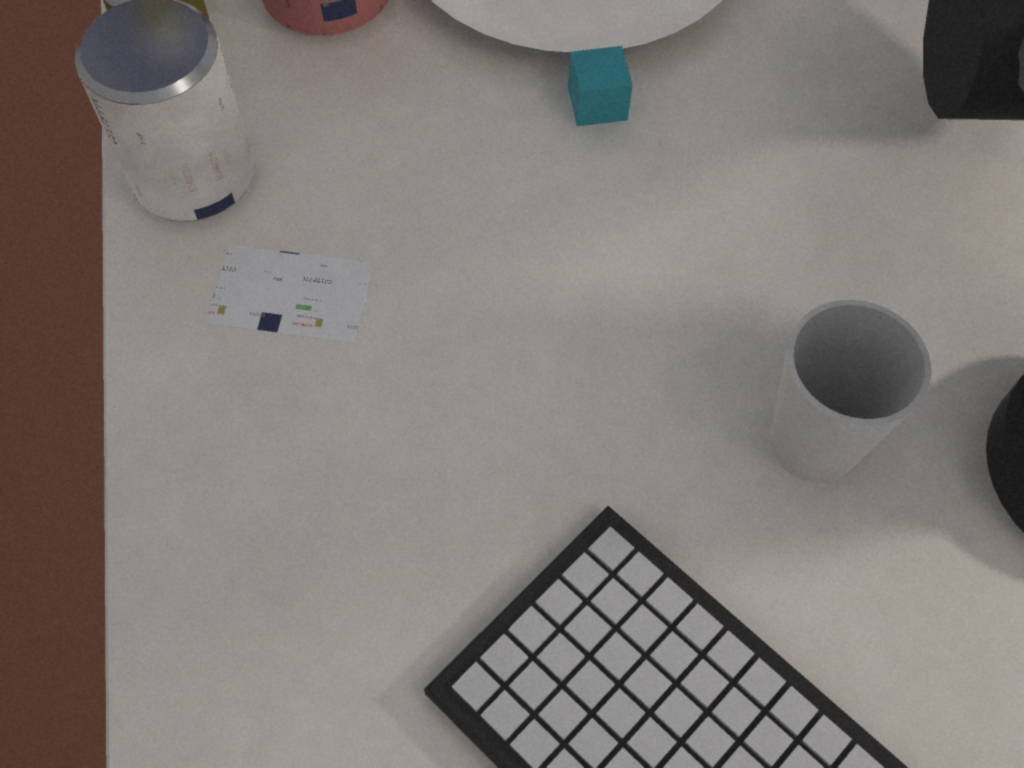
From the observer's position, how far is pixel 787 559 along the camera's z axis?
0.598 m

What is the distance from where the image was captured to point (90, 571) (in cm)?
138.8

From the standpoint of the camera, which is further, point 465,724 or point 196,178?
point 196,178

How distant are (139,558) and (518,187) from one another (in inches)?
11.94

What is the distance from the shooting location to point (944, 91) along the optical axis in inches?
25.15

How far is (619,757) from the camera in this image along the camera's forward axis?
53.6cm

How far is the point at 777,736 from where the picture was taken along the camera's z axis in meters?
0.541

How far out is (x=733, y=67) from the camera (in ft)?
2.468

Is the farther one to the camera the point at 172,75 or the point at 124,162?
the point at 124,162

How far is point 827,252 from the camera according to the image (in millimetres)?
686

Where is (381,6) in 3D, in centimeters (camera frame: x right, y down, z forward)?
(-8.5, -24.5, 76.3)

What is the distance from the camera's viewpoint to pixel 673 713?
1.789ft

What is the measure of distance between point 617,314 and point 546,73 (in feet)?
0.600

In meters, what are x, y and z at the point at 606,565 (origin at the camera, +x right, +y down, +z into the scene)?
(0.047, 0.090, 0.580)

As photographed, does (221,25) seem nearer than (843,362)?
No

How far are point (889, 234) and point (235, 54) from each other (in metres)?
0.423

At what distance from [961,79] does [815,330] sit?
0.538 ft

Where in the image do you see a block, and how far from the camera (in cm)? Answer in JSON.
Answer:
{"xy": [599, 85], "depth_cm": 70.3}
